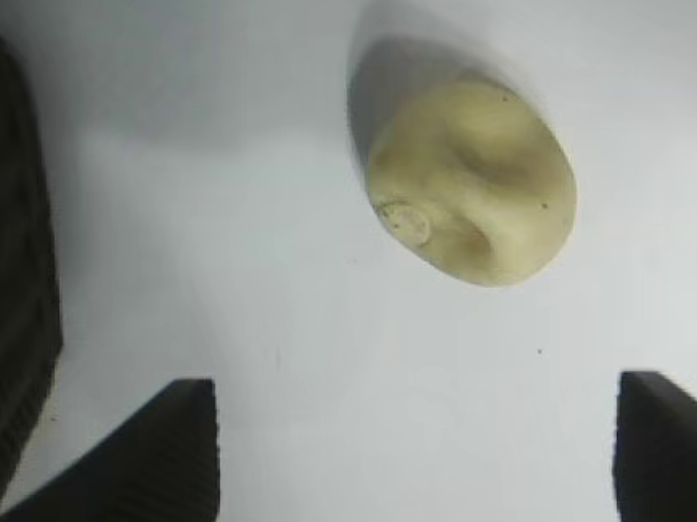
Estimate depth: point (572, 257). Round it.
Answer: Approx. 26 centimeters
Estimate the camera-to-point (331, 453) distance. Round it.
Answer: Approx. 29 centimeters
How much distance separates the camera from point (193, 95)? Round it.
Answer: Approx. 26 centimeters
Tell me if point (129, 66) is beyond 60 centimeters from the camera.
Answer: Nope
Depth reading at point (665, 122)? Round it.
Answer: Approx. 24 centimeters
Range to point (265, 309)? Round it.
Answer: Approx. 28 centimeters
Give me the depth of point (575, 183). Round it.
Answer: Approx. 25 centimeters
